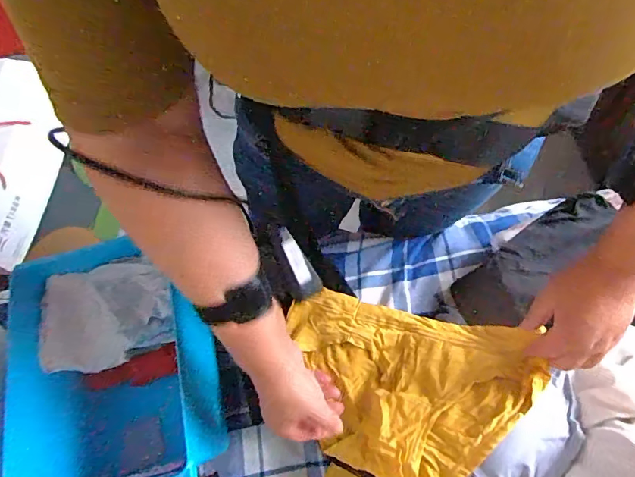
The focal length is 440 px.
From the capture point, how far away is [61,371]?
1.727ft

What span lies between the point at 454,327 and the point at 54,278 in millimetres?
479

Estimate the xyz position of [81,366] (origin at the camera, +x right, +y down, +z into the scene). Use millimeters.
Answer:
(-273, 150, 533)

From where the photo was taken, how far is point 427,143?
0.322 m

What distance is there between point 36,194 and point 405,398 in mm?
928

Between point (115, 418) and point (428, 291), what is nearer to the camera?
point (115, 418)

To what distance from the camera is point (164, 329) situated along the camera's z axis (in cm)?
53.2

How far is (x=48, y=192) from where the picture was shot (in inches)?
41.29

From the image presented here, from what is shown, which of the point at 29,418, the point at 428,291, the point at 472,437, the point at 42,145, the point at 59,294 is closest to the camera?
the point at 472,437

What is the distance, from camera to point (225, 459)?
54.6cm

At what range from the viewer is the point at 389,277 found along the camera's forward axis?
2.029 ft

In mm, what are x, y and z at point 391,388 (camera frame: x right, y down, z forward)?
(86, 172, 495)

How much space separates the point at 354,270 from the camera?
2.060ft

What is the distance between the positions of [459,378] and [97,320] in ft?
1.374

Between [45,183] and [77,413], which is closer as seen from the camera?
[77,413]

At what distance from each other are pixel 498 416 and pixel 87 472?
1.430ft

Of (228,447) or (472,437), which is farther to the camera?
(228,447)

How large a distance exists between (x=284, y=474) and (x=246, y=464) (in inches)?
1.91

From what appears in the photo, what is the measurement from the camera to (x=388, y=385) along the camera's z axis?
0.500m

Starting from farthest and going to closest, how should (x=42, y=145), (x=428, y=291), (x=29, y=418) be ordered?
(x=42, y=145) → (x=428, y=291) → (x=29, y=418)

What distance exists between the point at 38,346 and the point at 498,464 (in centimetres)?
51.3

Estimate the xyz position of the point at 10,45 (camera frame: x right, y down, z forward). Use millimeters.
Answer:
(-1034, -653, 1581)

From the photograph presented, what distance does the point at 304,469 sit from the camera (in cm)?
55.2
